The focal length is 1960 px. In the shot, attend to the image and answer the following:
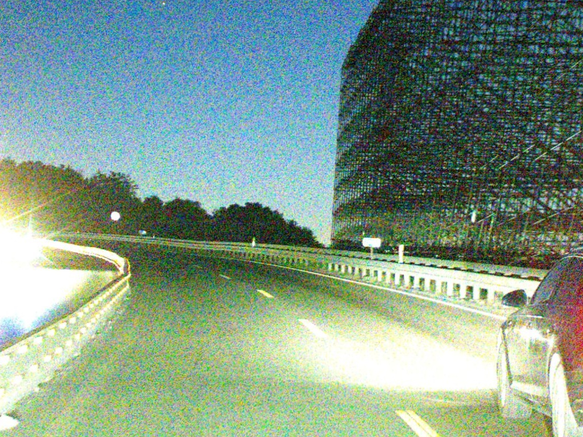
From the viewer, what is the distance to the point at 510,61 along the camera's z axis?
71.4 meters

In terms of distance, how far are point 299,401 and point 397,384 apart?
213 centimetres

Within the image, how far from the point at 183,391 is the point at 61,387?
1.34 meters

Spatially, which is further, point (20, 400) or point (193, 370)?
point (193, 370)

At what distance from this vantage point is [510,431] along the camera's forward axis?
49.1ft

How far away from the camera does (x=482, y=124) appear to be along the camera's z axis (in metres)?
78.9

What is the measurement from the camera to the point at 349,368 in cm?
2190

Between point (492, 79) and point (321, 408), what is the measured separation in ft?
198

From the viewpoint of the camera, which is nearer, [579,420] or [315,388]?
[579,420]

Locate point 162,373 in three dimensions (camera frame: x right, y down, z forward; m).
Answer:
(-1.38, 1.65, 20.92)

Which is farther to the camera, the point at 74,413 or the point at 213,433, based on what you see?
the point at 74,413

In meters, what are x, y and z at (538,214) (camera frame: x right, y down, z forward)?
(7.98, -0.12, 63.06)

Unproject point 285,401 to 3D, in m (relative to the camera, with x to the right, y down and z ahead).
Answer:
(-0.05, 1.64, 17.65)

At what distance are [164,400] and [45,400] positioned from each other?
1.06 meters

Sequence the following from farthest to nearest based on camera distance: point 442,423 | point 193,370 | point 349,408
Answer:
point 193,370, point 349,408, point 442,423

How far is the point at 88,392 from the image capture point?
18324mm

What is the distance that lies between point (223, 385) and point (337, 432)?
4592 millimetres

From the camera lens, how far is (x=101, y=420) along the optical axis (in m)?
15.7

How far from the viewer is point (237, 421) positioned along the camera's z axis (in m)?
15.7

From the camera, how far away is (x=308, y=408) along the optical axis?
1690 centimetres

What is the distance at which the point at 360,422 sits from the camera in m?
15.7

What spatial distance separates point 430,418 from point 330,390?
2.73m

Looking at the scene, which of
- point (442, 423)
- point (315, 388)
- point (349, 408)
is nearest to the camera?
point (442, 423)
